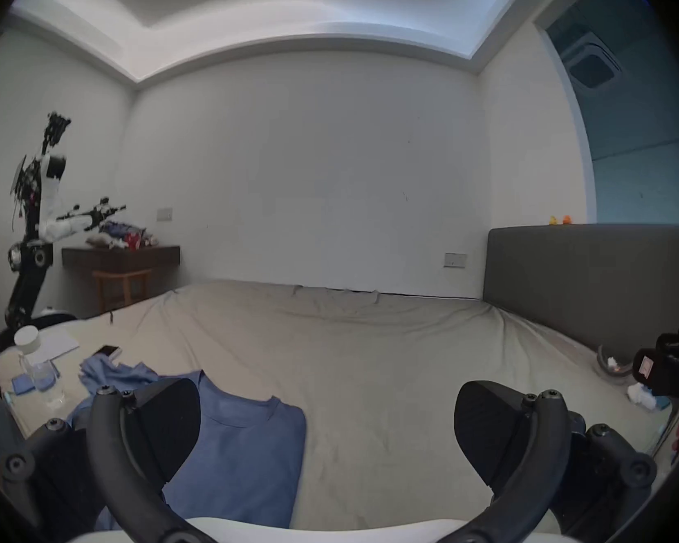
real distance the point at <502, 108> to the point at <219, 108> (m): 2.076
the point at <408, 438> ↔ the point at <330, 152> distance (m): 1.516
est. distance the point at <201, 376> to the point at <238, 312> (m): 0.496
measured depth of the point at <408, 438> (m): 0.333
the point at <330, 152> depth value (m): 1.393
